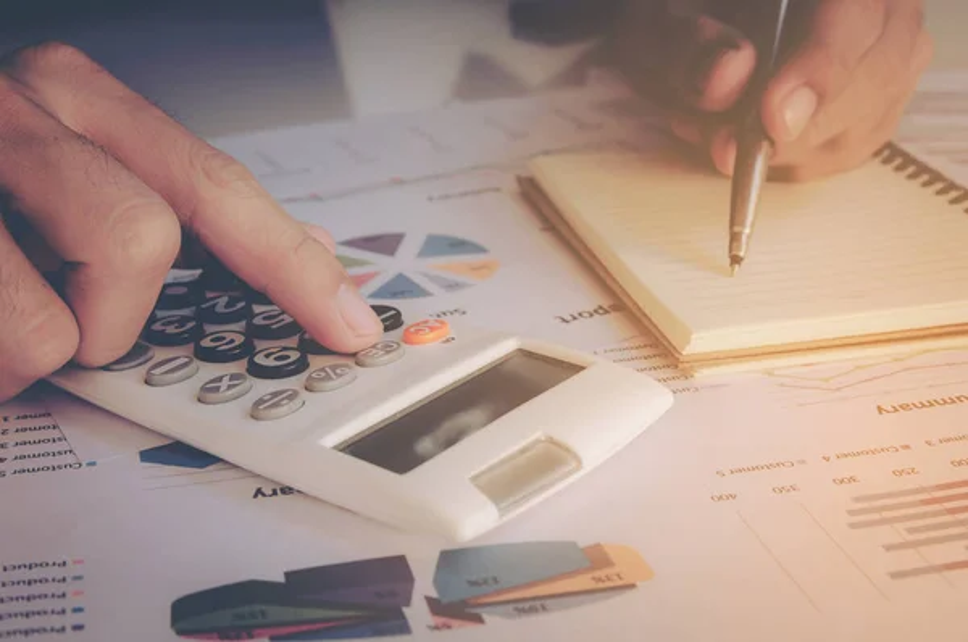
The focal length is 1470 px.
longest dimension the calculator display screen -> About 5.8 cm.
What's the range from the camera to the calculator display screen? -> About 34.5 cm.
